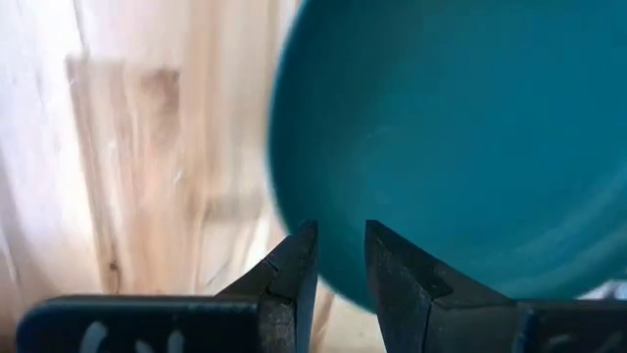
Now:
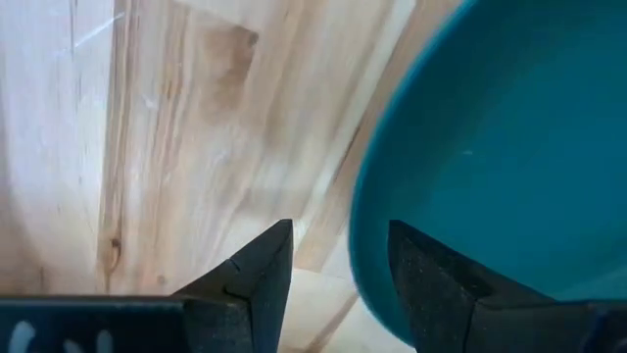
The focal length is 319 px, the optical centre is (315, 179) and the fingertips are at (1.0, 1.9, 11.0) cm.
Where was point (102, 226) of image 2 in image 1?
[100, 254]
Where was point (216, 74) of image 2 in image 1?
[155, 109]
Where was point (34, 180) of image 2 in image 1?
[40, 225]
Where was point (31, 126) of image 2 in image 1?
[29, 178]
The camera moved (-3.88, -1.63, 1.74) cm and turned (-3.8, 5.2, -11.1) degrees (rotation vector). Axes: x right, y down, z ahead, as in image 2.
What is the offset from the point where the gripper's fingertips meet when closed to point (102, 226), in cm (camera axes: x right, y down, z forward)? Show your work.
Match in image 1: (100, 254)
Lens distortion: small
Corrected for the turn = (100, 254) rotated by (3.8, -5.2, 11.1) degrees = (48, 189)
Parallax in x = 48 − 102 = -54 px
Pixels from centre = 48 − 315 = -267 px
Depth = (focal length × move right − pixels from centre × move ahead) / parallax = (319 × (-3.88) − (-267) × 1.74) / (-54) = (-1237.72 − (-464.58)) / (-54) = -773.14 / (-54) = 14.3 cm
Right of the camera ≈ -9.7 cm
Down from the camera ≈ 2.2 cm
Offset = (right, down, depth) − fingertips = (-9.7, 2.2, 14.3) − (1.0, 1.9, 11.0) = (-10.7, 0.3, 3.3) cm
Between the fingers? no
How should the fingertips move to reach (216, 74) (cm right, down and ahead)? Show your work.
Match in image 1: (155, 109)
Lens distortion: small
Corrected for the turn = (155, 109) rotated by (3.8, -5.2, 11.1) degrees = (133, 48)
Parallax in x = 133 − 216 = -83 px
Pixels from centre = 133 − 315 = -182 px
Depth = (focal length × move right − pixels from centre × move ahead) / parallax = (319 × (-3.88) − (-182) × 1.74) / (-83) = (-1237.72 − (-316.68)) / (-83) = -921.04 / (-83) = 11.1 cm
Right of the camera = (x − centre x) × depth / focal length = (216 − 315) × 11.1 / 319 = -3.4 cm
Down from the camera = (y − centre y) × depth / focal length = (74 − 179) × 11.1 / 319 = -3.7 cm
Offset = (right, down, depth) − fingertips = (-3.4, -3.7, 11.1) − (1.0, 1.9, 11.0) = (-4.4, -5.6, 0.1) cm
Between the fingers? no
